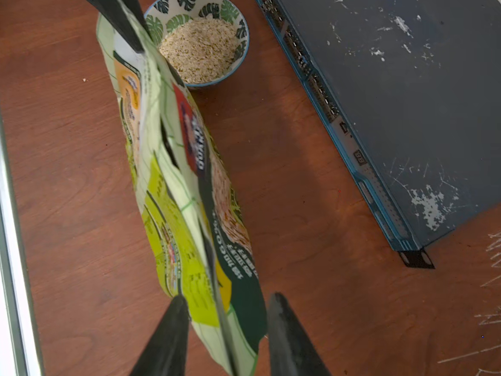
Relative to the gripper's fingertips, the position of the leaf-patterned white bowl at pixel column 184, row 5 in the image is higher.
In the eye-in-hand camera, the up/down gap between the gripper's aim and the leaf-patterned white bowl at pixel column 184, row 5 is 0.08 metres up.
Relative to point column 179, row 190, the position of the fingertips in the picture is lower.
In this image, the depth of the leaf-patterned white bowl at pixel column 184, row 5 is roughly 0.35 metres.
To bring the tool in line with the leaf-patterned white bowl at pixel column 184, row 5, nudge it left.
